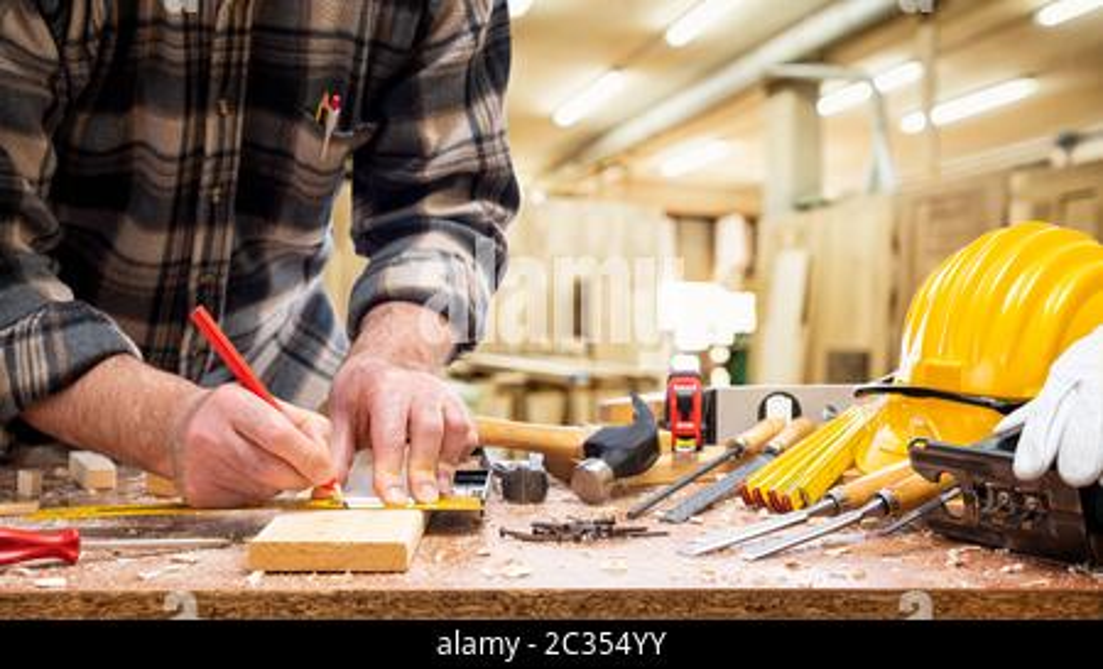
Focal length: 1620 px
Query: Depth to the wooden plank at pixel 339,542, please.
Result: 90.1 centimetres, roughly.
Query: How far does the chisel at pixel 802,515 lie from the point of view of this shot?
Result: Its depth is about 103.0 centimetres.
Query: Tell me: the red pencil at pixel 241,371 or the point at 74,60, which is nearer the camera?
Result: I'd say the red pencil at pixel 241,371.
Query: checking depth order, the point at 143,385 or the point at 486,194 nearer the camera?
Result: The nearer one is the point at 143,385.
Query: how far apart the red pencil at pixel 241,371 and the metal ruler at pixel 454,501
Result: About 16.2 centimetres apart.
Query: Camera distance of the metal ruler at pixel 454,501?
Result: Somewhere near 103.9 centimetres.
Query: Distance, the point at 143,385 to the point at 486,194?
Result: Best guess: 43.0 centimetres.
